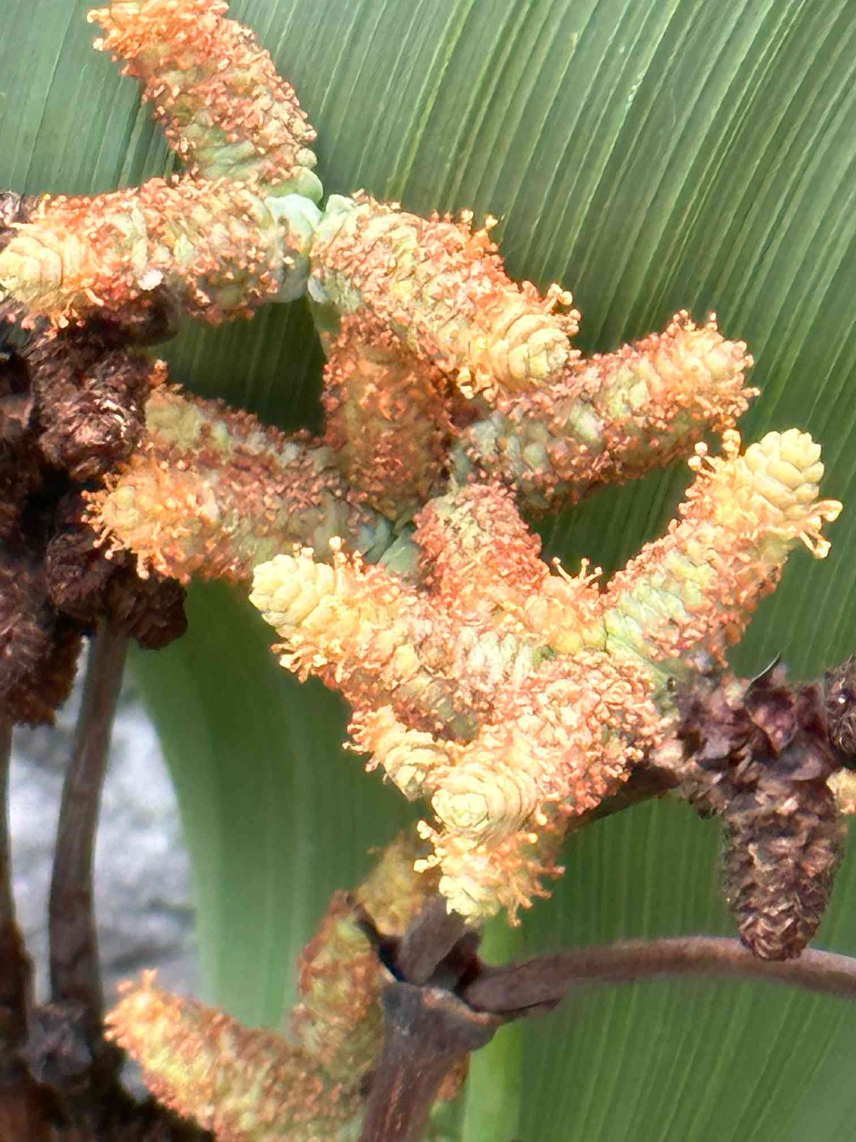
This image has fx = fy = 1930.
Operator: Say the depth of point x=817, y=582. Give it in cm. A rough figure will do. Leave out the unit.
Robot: 20
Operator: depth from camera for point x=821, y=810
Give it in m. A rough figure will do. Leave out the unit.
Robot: 0.15
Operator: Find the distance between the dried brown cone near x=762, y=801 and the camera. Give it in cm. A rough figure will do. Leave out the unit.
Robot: 15
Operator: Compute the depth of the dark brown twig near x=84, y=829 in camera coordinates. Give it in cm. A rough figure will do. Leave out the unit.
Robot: 21
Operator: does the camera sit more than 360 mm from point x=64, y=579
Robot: no
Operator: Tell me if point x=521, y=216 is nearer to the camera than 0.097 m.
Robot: no
